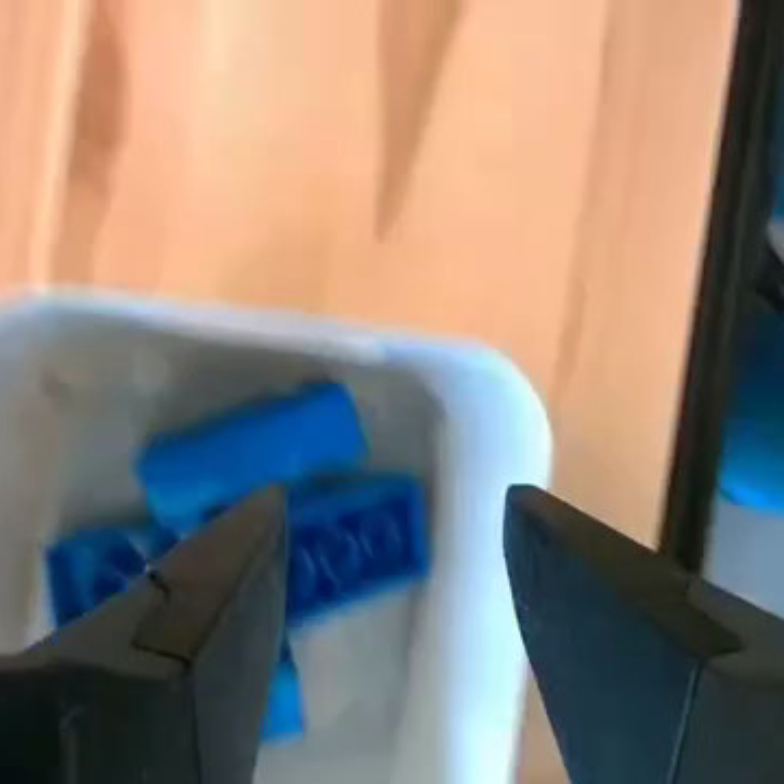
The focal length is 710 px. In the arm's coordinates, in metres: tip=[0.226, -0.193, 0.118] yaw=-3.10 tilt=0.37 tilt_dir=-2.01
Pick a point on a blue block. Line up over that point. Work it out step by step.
Blue block: at (282, 438)
Where the gripper would land: (321, 457)
Offset right in the picture ≈ -0.011 m
Offset up in the picture ≈ 0.005 m
Picture right, in the arm's axes = (cos(yaw), sin(yaw)) = (cos(-3.10), sin(-3.10)) = (-0.999, -0.042)
Picture up, in the arm's axes = (-sin(yaw), cos(yaw)) = (0.042, -0.999)
Move = offset right × picture right + offset up × picture up = -0.011 × (-0.999, -0.042) + 0.005 × (0.042, -0.999) = (0.011, -0.005) m
Target = tip + move = (0.226, -0.193) + (0.011, -0.005) = (0.237, -0.198) m
Length of the move = √(0.011² + (-0.005)²) = 0.012 m
Lined up to begin with (within 0.02 m)? 0.012 < 0.02, so yes
